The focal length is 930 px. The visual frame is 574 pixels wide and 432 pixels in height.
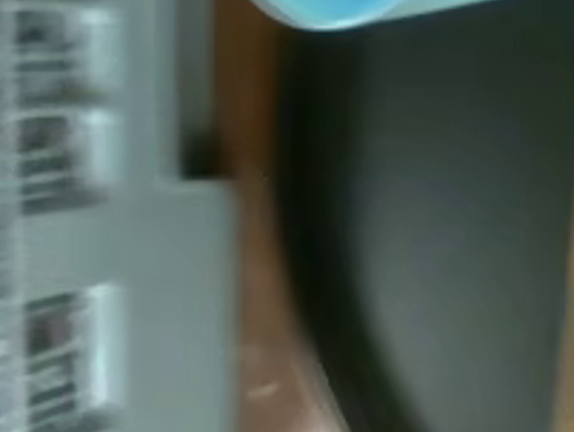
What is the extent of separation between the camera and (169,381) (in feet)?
1.39

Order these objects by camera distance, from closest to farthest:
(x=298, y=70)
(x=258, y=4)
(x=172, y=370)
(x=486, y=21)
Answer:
(x=486, y=21) → (x=298, y=70) → (x=258, y=4) → (x=172, y=370)

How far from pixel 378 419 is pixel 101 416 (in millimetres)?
119

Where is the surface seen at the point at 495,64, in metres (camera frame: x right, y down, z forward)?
(0.072, -0.052, 0.310)

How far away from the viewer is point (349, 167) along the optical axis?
0.37m

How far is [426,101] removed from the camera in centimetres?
33.5

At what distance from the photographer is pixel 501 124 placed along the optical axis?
0.31 m

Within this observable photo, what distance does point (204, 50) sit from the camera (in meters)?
0.41

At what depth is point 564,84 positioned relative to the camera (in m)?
0.29

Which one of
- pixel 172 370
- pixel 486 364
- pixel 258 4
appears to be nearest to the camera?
pixel 486 364

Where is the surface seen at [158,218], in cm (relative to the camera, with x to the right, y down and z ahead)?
(-5.2, 0.1, 40.1)

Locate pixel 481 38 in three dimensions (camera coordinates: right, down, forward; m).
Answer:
(0.067, -0.061, 0.313)

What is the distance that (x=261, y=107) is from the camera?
0.40m

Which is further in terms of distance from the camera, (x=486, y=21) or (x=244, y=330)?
(x=244, y=330)

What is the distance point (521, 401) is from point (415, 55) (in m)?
0.13

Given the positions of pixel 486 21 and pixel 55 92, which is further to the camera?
pixel 55 92

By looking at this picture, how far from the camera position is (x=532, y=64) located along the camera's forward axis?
0.30 m

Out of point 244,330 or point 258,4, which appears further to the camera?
point 244,330

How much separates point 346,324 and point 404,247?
4.4 cm

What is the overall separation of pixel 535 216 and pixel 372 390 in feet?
0.35

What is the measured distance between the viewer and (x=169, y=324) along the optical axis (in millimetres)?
417

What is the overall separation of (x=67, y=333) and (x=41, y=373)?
1.8cm

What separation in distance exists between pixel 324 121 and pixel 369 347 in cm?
9.2
